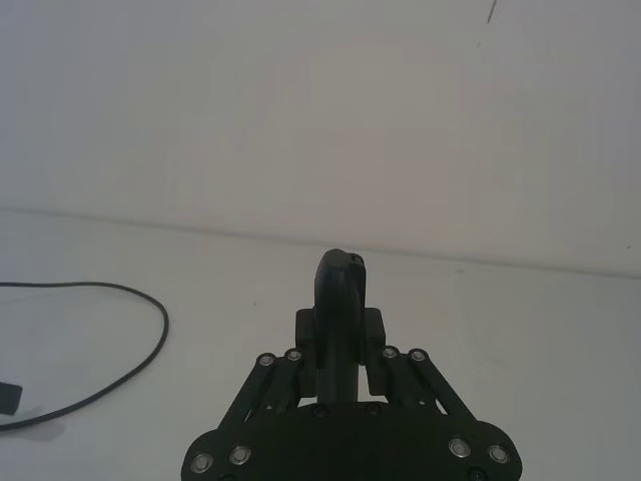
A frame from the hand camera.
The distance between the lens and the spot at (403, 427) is 103 millimetres.
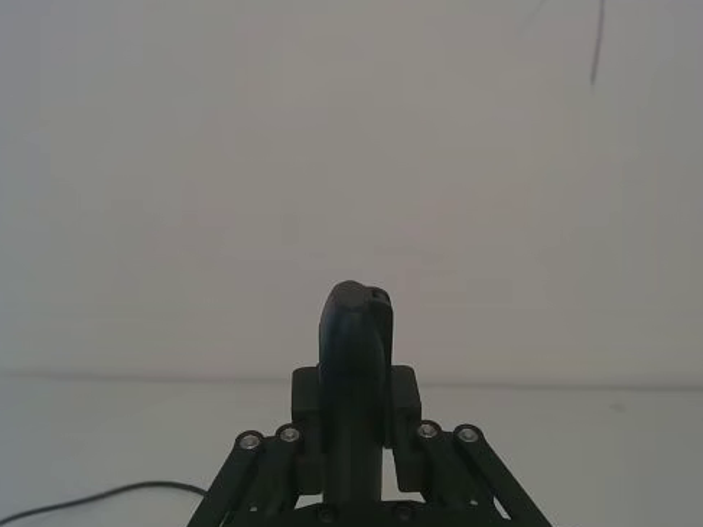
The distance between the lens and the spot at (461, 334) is 597 millimetres.
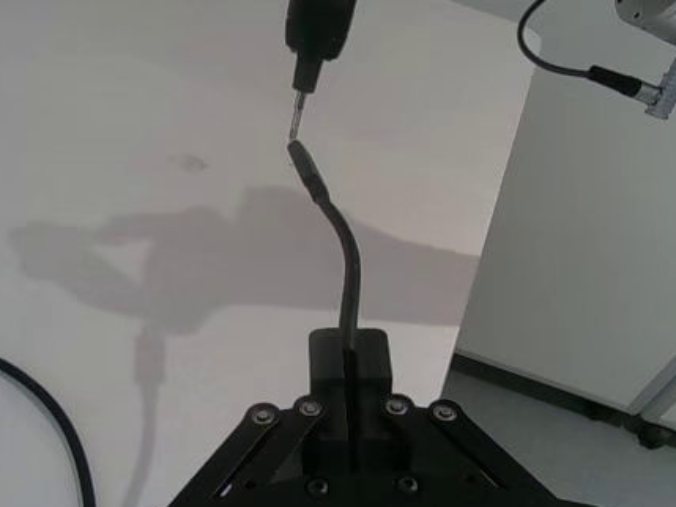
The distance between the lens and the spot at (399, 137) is 583 millimetres.
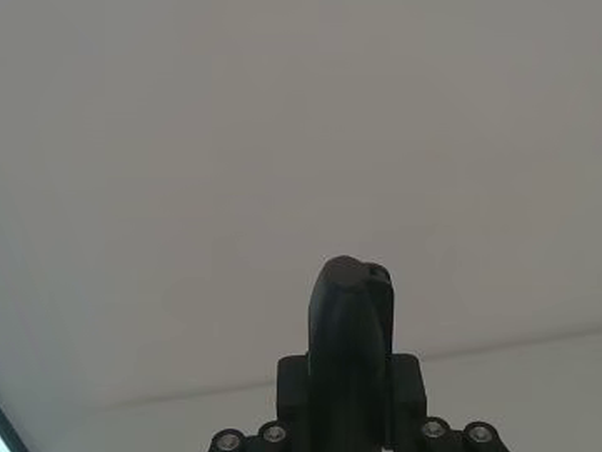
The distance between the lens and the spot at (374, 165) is 546 millimetres.
